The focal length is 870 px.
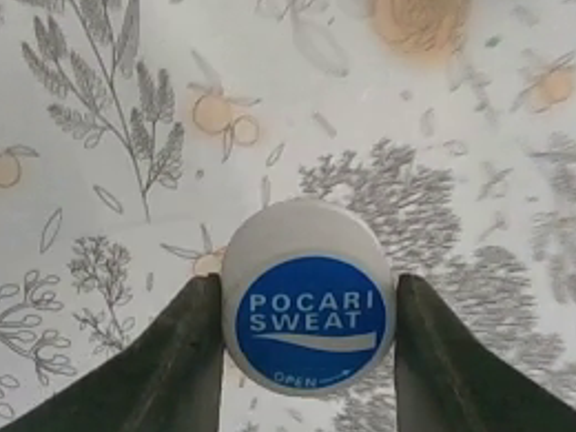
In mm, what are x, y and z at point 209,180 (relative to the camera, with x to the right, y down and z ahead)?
(-23, -11, 256)

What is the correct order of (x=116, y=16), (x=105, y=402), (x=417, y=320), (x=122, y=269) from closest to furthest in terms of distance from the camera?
(x=105, y=402)
(x=417, y=320)
(x=116, y=16)
(x=122, y=269)

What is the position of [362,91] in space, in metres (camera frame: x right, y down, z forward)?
(0.022, -0.037, 0.256)

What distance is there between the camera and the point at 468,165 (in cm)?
26.8

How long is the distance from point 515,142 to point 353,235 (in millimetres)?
142

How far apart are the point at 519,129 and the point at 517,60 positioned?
0.84 inches

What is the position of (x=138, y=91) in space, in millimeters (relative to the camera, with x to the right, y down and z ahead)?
(-42, -35, 245)

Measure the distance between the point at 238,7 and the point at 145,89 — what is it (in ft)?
0.11

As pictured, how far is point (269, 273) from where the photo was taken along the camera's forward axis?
0.447 ft

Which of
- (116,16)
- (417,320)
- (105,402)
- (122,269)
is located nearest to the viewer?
(105,402)

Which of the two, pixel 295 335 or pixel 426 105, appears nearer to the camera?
pixel 295 335

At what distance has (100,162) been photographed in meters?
0.25

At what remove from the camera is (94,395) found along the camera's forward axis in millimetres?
95

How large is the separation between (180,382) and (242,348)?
15 millimetres

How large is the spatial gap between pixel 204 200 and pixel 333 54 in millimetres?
57

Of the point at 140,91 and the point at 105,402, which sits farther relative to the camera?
the point at 140,91

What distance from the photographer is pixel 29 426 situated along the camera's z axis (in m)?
0.09

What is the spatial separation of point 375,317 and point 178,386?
47 mm

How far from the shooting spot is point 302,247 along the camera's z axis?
0.14 m

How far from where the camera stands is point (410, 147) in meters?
0.26

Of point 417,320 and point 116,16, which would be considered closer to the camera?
point 417,320

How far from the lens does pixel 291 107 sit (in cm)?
25.4

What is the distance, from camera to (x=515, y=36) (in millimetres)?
259
